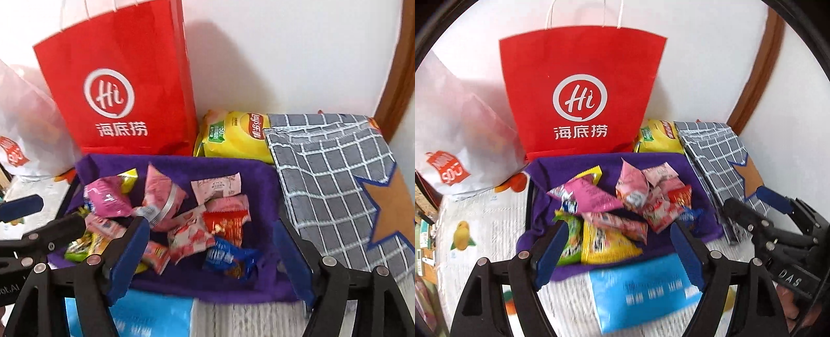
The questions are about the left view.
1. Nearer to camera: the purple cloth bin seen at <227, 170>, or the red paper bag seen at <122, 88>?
red paper bag
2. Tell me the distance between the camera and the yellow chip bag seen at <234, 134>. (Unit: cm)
34.4
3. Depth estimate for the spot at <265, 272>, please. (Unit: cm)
20.4
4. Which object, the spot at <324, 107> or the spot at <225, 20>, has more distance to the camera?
spot at <324, 107>
